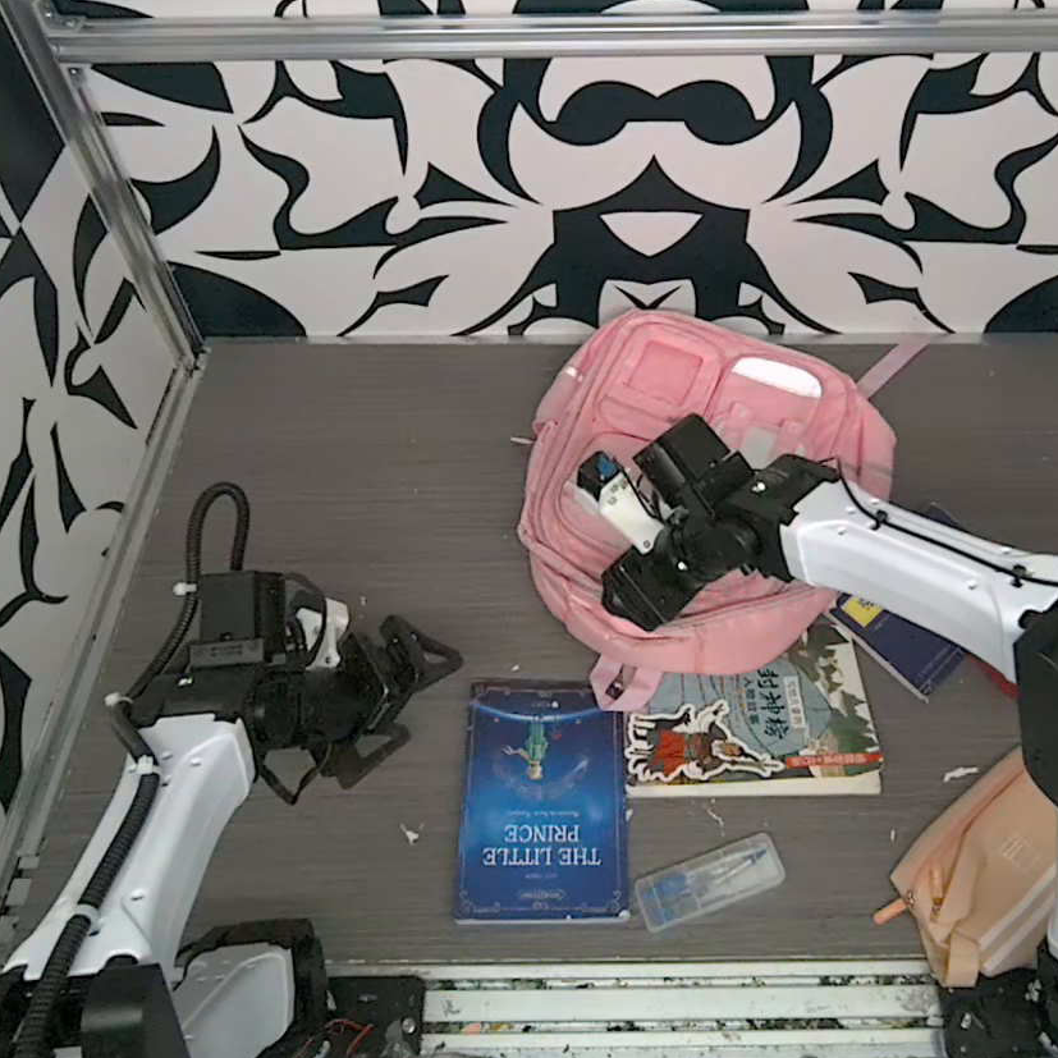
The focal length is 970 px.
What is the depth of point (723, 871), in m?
0.822
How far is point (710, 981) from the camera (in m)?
0.786
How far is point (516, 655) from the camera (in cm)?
96.2
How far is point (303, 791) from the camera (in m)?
0.706
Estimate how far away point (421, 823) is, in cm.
85.7
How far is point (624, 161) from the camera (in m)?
1.087
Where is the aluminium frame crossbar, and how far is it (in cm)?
(63, 37), 95.0 cm
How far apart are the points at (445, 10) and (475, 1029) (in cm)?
91.3
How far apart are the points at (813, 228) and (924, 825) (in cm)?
67.5
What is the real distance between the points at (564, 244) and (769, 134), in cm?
27.4
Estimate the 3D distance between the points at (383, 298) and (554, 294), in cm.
21.9
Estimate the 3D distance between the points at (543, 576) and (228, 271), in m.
0.585
